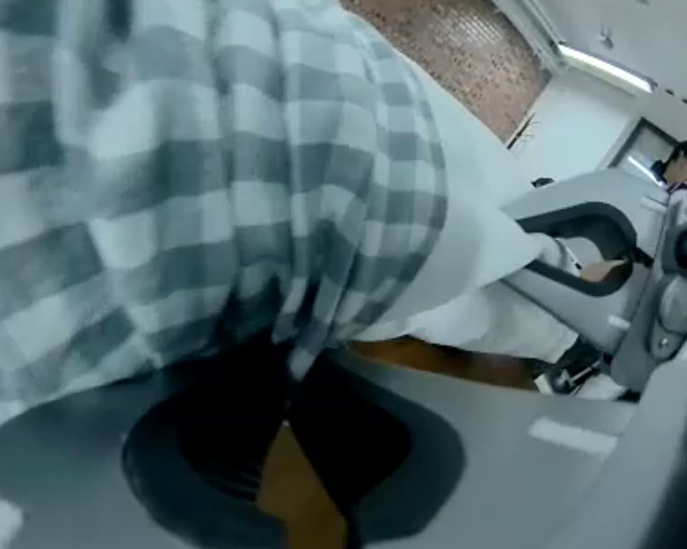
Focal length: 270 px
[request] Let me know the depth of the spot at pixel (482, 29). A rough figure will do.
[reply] The spot at pixel (482, 29) sits about 2.8 m away.
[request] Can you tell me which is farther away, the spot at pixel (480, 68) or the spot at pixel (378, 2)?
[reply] It would be the spot at pixel (480, 68).
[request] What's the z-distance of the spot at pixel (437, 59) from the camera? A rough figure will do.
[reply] Roughly 2.9 m.
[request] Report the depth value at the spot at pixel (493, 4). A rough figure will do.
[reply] It's roughly 2.5 m from the lens.
